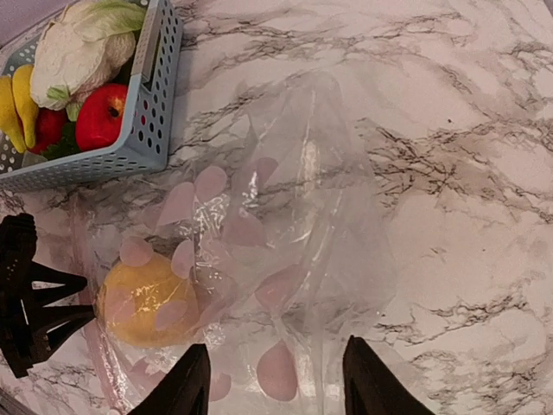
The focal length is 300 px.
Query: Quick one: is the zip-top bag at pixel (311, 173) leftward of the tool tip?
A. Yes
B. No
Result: B
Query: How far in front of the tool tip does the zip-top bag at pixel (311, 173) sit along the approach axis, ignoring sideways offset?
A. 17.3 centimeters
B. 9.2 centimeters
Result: A
